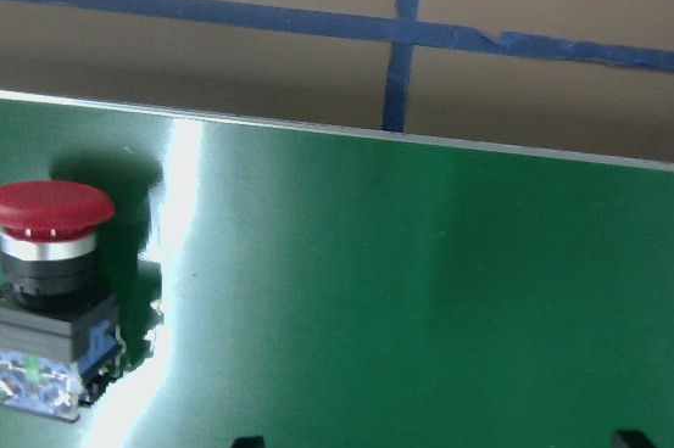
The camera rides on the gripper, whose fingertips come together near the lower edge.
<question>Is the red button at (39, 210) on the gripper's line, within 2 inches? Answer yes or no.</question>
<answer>No</answer>
